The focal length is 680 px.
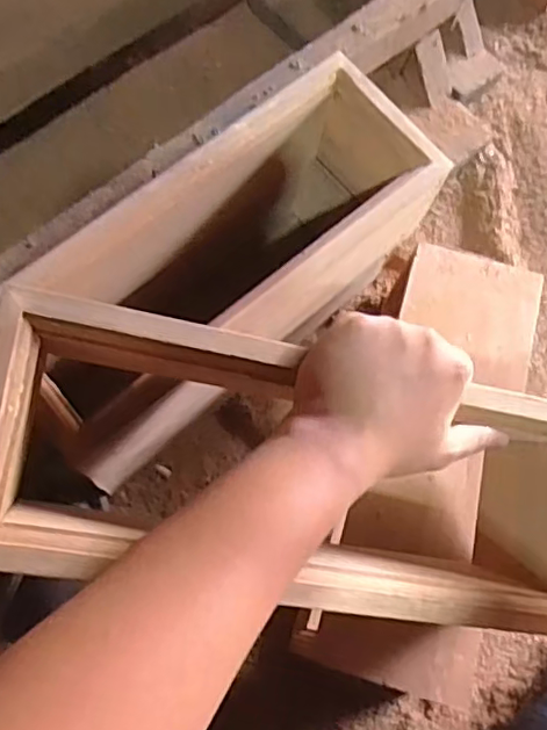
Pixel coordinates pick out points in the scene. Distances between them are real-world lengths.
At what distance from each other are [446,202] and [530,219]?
107 mm

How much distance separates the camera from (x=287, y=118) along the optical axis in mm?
562

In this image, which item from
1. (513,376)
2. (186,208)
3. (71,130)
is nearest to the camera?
(186,208)

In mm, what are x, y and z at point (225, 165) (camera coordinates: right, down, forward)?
(-39, -164, 550)

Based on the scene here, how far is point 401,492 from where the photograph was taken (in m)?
0.578

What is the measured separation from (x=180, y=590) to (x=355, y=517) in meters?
0.289

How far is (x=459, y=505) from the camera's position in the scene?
1.878 feet

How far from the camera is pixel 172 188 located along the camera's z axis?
0.529m

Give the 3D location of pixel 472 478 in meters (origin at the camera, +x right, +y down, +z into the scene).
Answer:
(0.168, 0.096, 0.579)

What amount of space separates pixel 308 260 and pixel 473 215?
1.205ft

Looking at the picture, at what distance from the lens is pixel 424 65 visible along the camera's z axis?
0.788 metres

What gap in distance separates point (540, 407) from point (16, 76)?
1.741ft

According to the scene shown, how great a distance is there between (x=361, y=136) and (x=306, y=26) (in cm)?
31.5

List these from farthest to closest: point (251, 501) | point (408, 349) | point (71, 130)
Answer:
point (71, 130), point (408, 349), point (251, 501)

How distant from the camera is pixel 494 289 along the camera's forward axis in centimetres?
64.3

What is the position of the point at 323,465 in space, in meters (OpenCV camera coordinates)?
(0.026, 0.053, 0.356)

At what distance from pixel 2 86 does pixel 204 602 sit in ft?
1.690

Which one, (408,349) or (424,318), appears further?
(424,318)

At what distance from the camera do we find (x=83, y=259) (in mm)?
494

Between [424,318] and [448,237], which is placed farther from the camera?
[448,237]

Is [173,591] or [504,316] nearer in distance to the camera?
[173,591]

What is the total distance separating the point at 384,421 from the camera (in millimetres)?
375

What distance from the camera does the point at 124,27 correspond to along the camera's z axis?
0.651 meters
